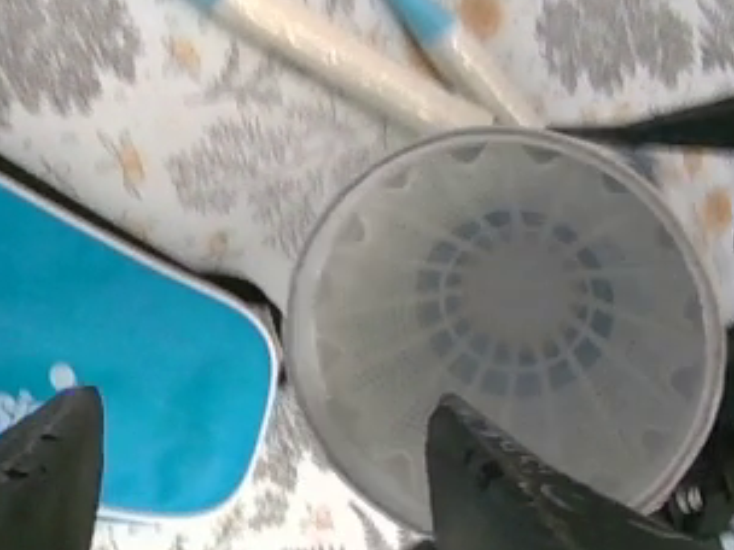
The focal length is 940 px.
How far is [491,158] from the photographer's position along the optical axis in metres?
0.15

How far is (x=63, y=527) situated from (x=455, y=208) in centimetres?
7.8

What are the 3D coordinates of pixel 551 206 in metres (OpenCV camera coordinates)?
(0.028, -0.011, 0.150)

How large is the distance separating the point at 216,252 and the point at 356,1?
162mm

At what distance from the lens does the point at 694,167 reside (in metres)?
0.64

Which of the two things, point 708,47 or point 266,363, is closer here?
point 266,363

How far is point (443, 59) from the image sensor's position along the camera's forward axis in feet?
1.68

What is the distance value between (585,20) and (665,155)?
10.1 cm

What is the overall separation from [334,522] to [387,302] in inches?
12.38

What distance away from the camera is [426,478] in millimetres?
158

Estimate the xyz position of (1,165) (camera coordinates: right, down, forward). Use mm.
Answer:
(-148, -44, 368)

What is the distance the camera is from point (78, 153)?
40.6 centimetres

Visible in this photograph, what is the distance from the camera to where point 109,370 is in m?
0.38

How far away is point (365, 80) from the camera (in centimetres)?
47.7

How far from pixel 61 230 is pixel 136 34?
10.8cm

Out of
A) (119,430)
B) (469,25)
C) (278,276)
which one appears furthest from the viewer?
(469,25)

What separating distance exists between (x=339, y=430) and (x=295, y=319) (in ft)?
0.07

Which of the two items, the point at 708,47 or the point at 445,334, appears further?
the point at 708,47

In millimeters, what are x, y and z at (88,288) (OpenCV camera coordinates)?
(-115, 6, 379)

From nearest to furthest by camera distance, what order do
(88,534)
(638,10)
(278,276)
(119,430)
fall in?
1. (88,534)
2. (119,430)
3. (278,276)
4. (638,10)

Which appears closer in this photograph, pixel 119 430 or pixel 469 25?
pixel 119 430

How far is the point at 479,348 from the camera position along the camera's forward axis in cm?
16.7

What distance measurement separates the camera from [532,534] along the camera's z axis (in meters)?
0.09
